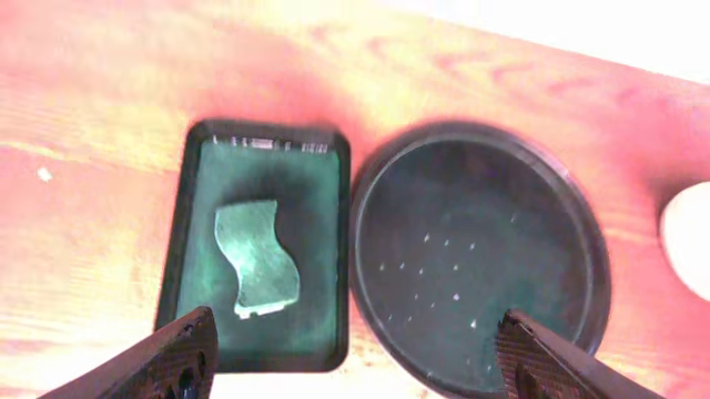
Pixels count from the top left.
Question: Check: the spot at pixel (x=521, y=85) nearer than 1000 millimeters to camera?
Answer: yes

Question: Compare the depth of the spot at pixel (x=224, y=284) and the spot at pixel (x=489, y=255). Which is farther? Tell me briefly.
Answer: the spot at pixel (x=489, y=255)

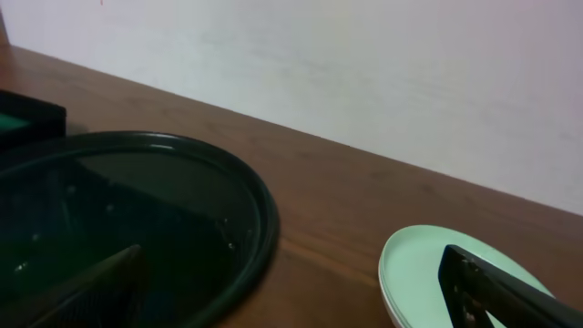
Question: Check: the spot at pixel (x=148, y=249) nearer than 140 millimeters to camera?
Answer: no

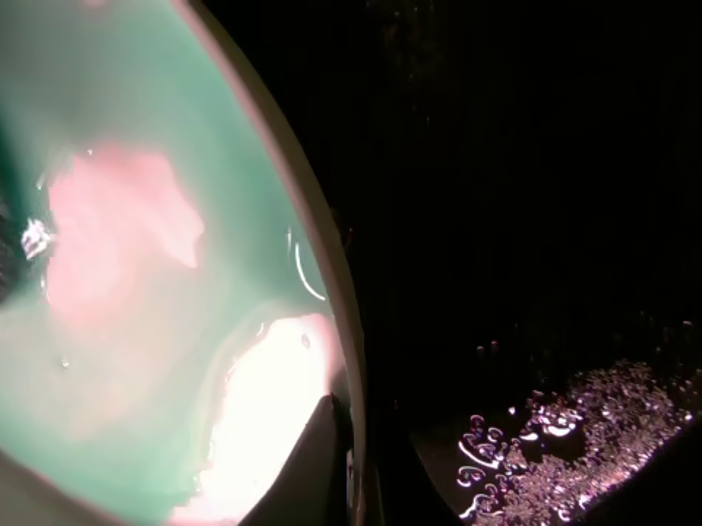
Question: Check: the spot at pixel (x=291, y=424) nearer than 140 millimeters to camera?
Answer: yes

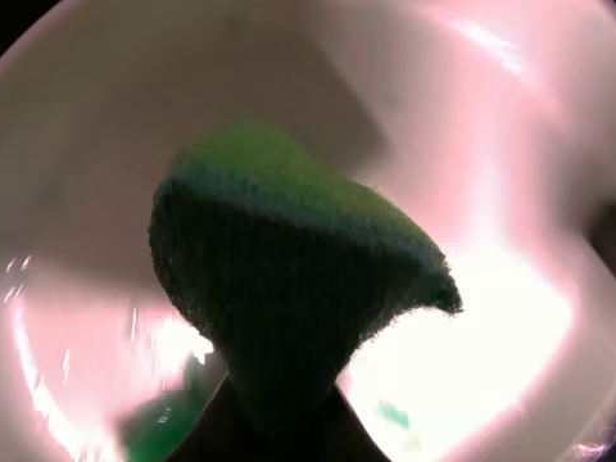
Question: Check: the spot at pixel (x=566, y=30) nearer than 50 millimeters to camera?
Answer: no

